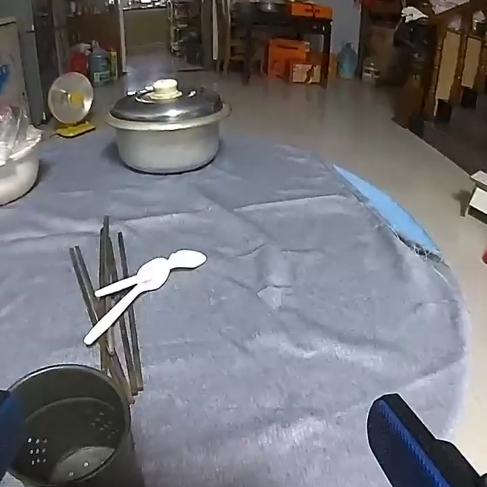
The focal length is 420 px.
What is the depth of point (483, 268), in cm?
143.3
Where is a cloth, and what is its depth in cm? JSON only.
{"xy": [270, 350], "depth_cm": 37.5}
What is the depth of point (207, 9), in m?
3.944
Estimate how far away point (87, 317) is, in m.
0.412
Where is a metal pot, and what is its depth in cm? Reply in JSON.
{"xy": [165, 125], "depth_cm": 60.4}
